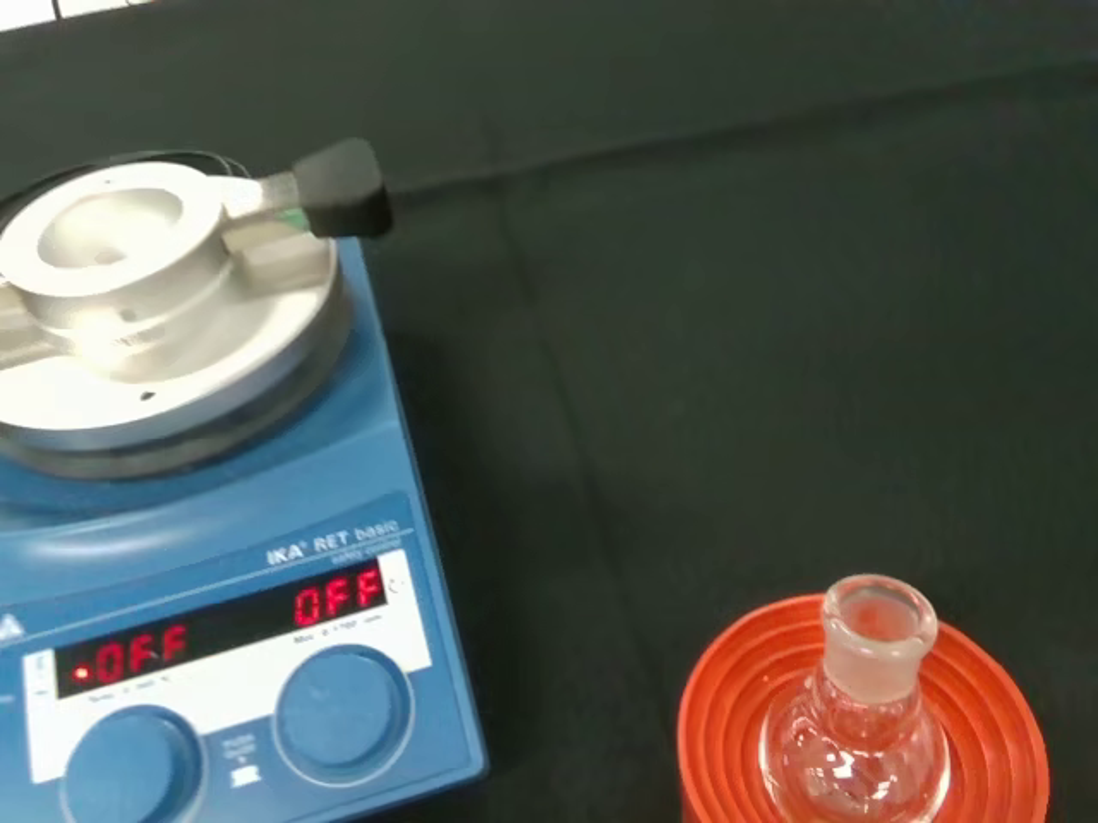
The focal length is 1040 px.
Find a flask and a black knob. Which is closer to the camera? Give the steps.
Flask: pixel (860, 714), depth ≈ 26.4 cm
Black knob: pixel (342, 186), depth ≈ 37.4 cm
Comparison: 26.4 < 37.4
Closer to the camera: flask
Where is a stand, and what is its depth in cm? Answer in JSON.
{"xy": [989, 731], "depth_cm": 28.8}
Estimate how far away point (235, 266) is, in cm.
37.7
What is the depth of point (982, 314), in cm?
47.0
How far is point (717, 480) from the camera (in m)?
0.414
